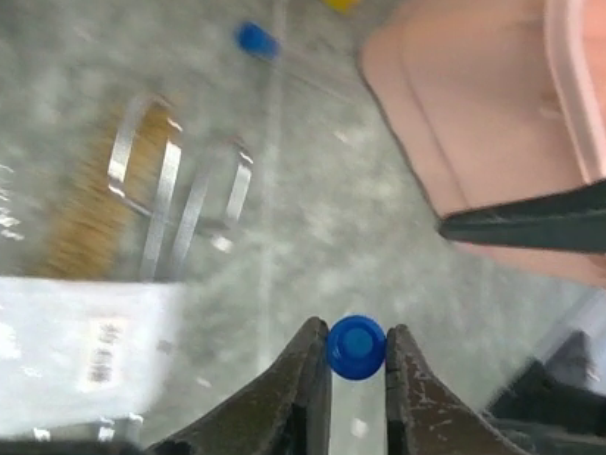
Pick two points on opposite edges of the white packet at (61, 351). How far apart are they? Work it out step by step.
Real size ≈ 5.6 cm
Endpoints: (58, 426), (65, 281)
Size in the image = sqrt((65 - 58)^2 + (426 - 281)^2) = 145 px
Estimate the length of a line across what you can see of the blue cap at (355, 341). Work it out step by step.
Real size ≈ 1.4 cm
Endpoints: (355, 315), (355, 380)
Size in the image = 380 - 315 = 65 px
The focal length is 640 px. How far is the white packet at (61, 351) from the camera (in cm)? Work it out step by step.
Distance from the camera = focal length * real size / size in the image = 640 * 5.6 / 145 = 24.7 cm
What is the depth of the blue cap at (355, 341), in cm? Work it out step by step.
Distance from the camera = focal length * real size / size in the image = 640 * 1.4 / 65 = 13.8 cm
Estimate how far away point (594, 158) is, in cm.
29.4
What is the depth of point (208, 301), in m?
0.31
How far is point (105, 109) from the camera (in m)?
0.26
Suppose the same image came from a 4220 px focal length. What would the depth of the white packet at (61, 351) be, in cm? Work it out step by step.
Distance from the camera = focal length * real size / size in the image = 4220 * 5.6 / 145 = 163.0 cm
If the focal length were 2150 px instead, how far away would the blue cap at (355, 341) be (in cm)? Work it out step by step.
Distance from the camera = focal length * real size / size in the image = 2150 * 1.4 / 65 = 46.3 cm
